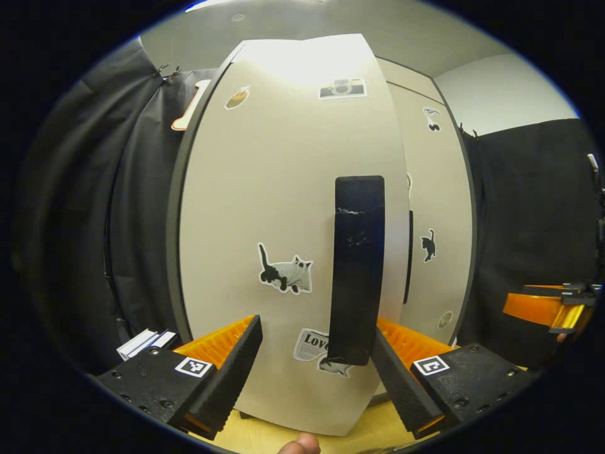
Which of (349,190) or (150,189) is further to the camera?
(150,189)

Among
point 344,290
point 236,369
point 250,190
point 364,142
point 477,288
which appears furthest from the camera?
point 477,288

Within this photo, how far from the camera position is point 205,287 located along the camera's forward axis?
186mm

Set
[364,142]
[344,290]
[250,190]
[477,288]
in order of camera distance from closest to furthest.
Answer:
[344,290] < [364,142] < [250,190] < [477,288]

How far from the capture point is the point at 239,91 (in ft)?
0.657

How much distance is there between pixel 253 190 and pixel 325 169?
68mm

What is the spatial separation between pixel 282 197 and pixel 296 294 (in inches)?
3.54

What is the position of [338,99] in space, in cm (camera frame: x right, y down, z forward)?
(3.3, -13.7, 15.4)

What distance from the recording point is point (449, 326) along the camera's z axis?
273 mm

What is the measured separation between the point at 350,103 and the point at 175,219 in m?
0.233

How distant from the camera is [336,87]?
156 millimetres

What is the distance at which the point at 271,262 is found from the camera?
0.163m

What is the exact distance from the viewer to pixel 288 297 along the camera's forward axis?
0.155 meters

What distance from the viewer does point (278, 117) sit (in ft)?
0.571

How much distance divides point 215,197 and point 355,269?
0.154 m

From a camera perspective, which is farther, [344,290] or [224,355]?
[344,290]

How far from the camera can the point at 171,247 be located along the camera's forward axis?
20.2 centimetres

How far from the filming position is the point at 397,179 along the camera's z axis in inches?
5.21

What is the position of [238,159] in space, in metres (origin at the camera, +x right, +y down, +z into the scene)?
(-0.064, -0.077, 0.184)

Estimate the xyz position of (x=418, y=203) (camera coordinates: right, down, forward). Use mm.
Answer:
(174, -41, 267)

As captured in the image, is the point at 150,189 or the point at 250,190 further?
the point at 150,189

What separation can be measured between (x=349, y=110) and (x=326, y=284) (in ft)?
0.559

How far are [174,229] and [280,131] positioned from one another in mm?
170
